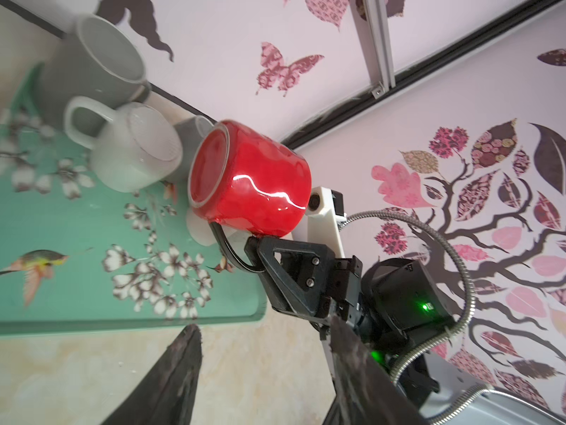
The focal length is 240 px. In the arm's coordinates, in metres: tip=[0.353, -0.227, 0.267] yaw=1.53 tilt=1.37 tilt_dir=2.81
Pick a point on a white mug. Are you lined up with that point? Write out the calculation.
White mug: at (133, 154)
Where the gripper would land, going straight down: (25, 393)
Error right in the picture ≈ -0.038 m, ignoring height (the point only appears right of the landing spot because of the viewpoint)
Error up in the picture ≈ 0.203 m
Picture right, in the arm's axes = (cos(yaw), sin(yaw)) = (cos(1.53), sin(1.53)) = (0.041, 0.999)
Picture up, in the arm's axes = (-sin(yaw), cos(yaw)) = (-0.999, 0.041)
Move = error right × picture right + error up × picture up = -0.038 × (0.041, 0.999) + 0.203 × (-0.999, 0.041) = (-0.204, -0.030) m
Target = tip + move = (0.353, -0.227) + (-0.204, -0.030) = (0.149, -0.257) m
Distance to move = √((-0.204)² + (-0.030)²) = 0.206 m
Lined up (within 0.02 m)? 0.206 ≥ 0.02, so no
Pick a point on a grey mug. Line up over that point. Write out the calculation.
Grey mug: at (93, 62)
Where the gripper would land, going straight down: (25, 393)
Error right in the picture ≈ -0.118 m, ignoring height (the point only appears right of the landing spot because of the viewpoint)
Error up in the picture ≈ 0.235 m
Picture right, in the arm's axes = (cos(yaw), sin(yaw)) = (cos(1.53), sin(1.53)) = (0.041, 0.999)
Picture up, in the arm's axes = (-sin(yaw), cos(yaw)) = (-0.999, 0.041)
Move = error right × picture right + error up × picture up = -0.118 × (0.041, 0.999) + 0.235 × (-0.999, 0.041) = (-0.240, -0.108) m
Target = tip + move = (0.353, -0.227) + (-0.240, -0.108) = (0.113, -0.335) m
Distance to move = √((-0.240)² + (-0.108)²) = 0.263 m
Lined up before moving (within 0.02 m)? 0.263 ≥ 0.02, so no
